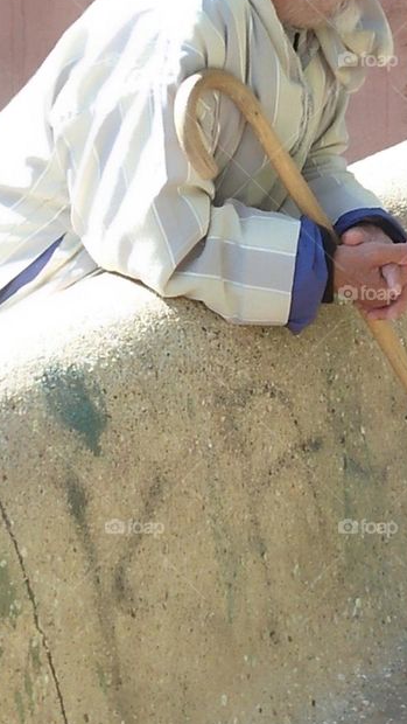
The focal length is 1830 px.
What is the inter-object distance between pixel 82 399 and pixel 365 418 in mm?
687

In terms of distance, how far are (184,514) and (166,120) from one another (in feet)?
1.73

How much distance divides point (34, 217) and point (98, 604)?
0.67 metres

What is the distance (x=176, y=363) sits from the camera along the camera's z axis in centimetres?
249

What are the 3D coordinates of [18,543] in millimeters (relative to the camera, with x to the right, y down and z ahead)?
(-220, 214, 2194)

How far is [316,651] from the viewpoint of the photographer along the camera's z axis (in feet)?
8.94

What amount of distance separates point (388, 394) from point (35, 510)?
886mm

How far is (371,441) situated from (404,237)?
1.09 feet

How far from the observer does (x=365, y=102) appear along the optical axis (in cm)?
534

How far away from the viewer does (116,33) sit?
2528 mm

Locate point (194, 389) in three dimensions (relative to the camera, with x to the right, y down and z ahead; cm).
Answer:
(-1, 4, 251)

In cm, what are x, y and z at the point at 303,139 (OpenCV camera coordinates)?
(16, -35, 285)

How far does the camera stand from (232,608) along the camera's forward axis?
2.56 meters

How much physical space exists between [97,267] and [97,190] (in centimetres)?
18

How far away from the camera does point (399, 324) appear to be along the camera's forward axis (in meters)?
3.09

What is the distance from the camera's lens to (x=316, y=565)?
274 cm

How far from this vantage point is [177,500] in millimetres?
2464

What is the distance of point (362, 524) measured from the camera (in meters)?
2.89
